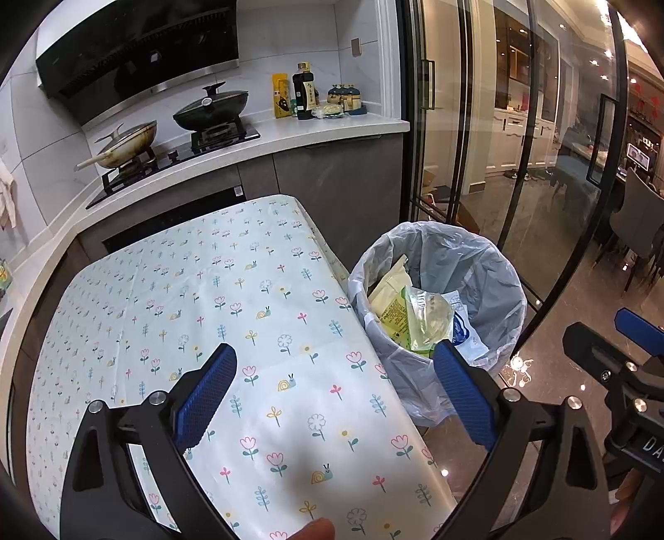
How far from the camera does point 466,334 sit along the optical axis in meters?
0.364

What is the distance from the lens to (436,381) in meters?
0.237

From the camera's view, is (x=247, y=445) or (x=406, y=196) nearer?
(x=247, y=445)

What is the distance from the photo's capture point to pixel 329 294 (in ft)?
1.027

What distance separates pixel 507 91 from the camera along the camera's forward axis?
1.427 feet

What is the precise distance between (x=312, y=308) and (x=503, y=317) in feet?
0.902

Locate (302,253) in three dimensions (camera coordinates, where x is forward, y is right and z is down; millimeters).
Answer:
(377, -46, -25)

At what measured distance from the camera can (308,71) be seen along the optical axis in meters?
0.870

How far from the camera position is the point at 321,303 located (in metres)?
0.304

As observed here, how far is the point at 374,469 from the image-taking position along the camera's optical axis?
16.3 cm

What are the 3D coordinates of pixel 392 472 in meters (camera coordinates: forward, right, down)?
(0.158, 0.049, 0.167)

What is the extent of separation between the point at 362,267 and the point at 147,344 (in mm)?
315

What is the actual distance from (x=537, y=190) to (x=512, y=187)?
86 millimetres

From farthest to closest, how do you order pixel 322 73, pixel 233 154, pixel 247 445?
pixel 322 73 > pixel 233 154 > pixel 247 445

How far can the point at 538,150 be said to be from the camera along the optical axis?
444 millimetres

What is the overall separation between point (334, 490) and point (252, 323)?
0.669 feet

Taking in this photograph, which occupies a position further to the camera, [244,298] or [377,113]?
[377,113]

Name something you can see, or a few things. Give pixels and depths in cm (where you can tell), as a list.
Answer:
- lidded black pan (210, 108)
- cream packet (388, 283): 41.4 cm
- floral tablecloth (208, 299): 32.4 cm
- trash bin (494, 266): 34.0 cm
- kitchen counter (324, 129): 76.4 cm
- wok (125, 143)
